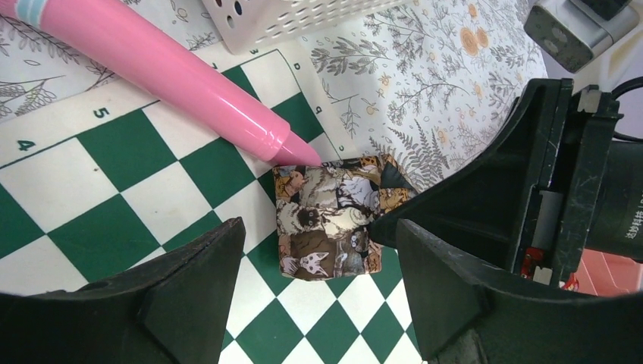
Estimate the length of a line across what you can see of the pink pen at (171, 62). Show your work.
Real span ≈ 3.1 cm
Edges: (153, 94), (181, 45)
Apparent span = sqrt((181 - 153)^2 + (94 - 45)^2) = 56 px
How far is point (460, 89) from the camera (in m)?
0.402
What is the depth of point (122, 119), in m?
0.186
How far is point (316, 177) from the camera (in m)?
0.201
